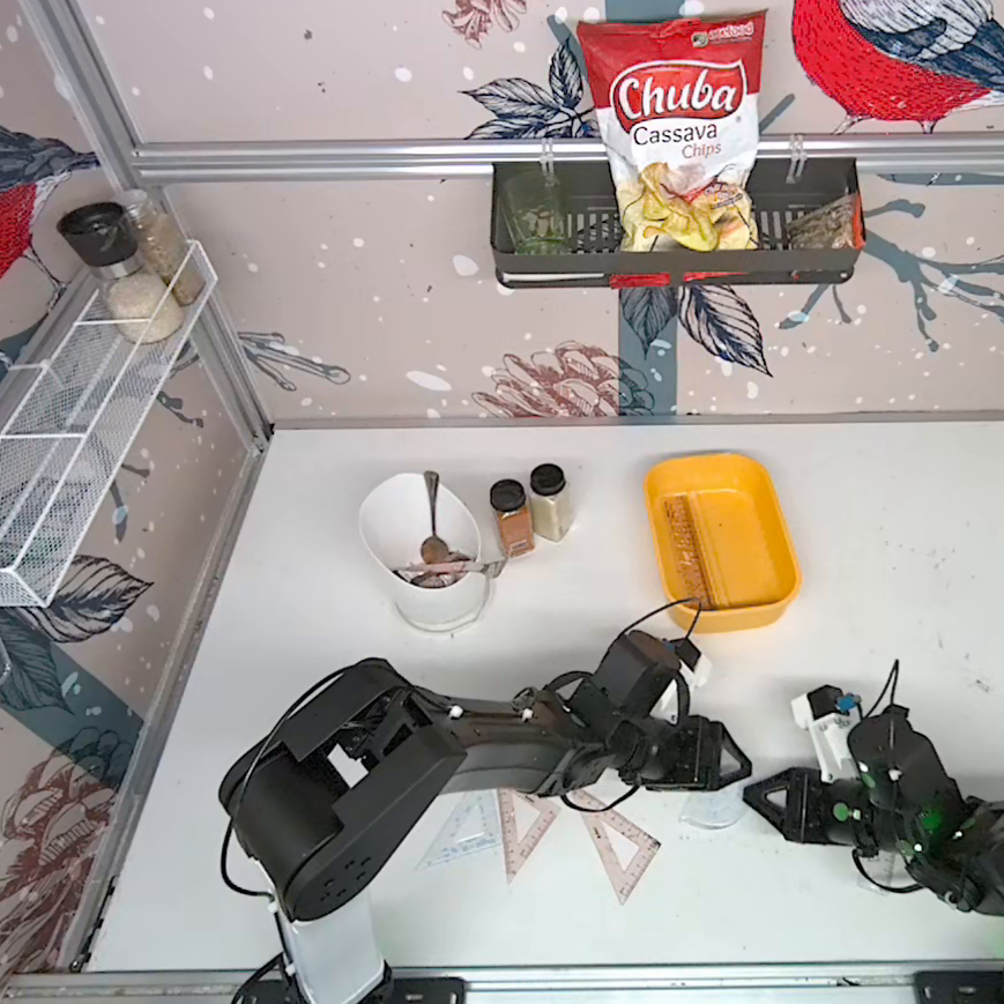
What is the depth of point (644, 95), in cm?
81.3
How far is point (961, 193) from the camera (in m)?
1.029
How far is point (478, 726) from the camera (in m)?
0.562
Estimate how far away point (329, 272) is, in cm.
109.3
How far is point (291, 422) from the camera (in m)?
1.255
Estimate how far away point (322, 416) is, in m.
1.262
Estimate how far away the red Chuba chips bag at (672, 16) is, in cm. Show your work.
True span ≈ 18.5 cm
Edge pixels: (577, 22), (767, 9)
Apparent span = √((767 − 577)² + (22 − 9)²) = 190 px
Focal length ≈ 840 px
Distance from the camera = focal length × true span ÷ apparent span = 840 × 18.5 ÷ 190 = 81.8 cm
